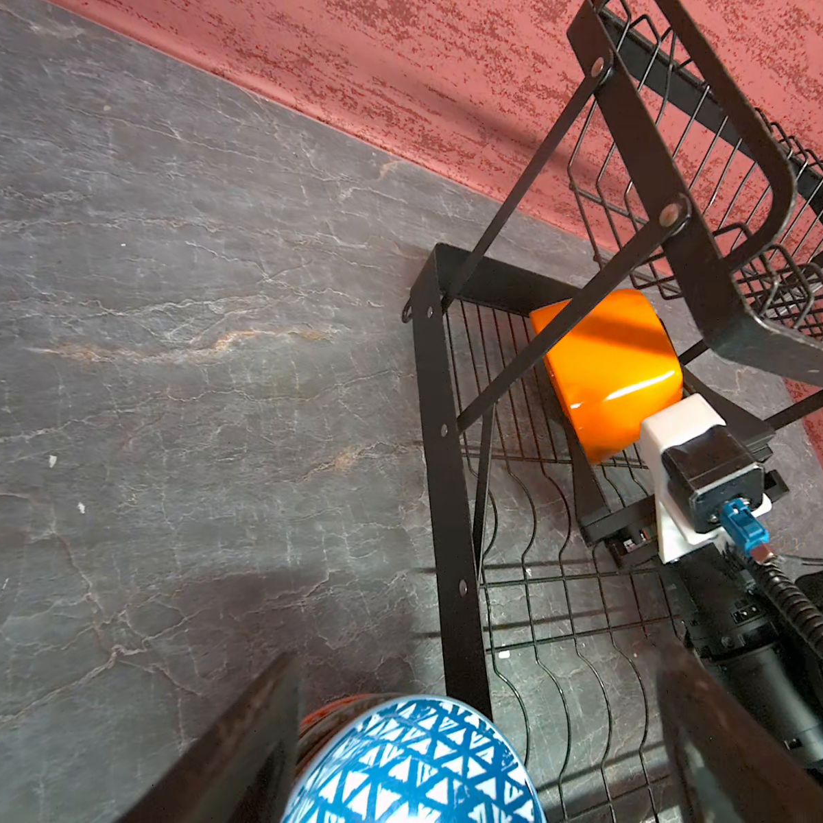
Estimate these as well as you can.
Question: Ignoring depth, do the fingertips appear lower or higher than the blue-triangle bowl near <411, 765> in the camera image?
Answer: The fingertips are higher in the camera image.

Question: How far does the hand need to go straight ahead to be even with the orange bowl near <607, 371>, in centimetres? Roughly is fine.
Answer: Depth-wise, along the approach, the orange bowl near <607, 371> lies in front of the fingers by 21 cm.

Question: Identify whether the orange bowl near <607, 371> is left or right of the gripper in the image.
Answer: Compared with the jaws, the orange bowl near <607, 371> is off to the right.

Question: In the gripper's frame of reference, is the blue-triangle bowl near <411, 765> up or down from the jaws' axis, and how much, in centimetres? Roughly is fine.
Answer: The up/down offset of the blue-triangle bowl near <411, 765> from the tool axis, in the tool frame, is 12 cm down.

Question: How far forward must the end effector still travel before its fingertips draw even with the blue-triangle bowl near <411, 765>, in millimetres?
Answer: Along the gripper's pointing direction, the blue-triangle bowl near <411, 765> lies ahead of the fingertips by 47 mm.

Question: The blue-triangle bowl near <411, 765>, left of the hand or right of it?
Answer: The blue-triangle bowl near <411, 765> lies to the gripper's left.

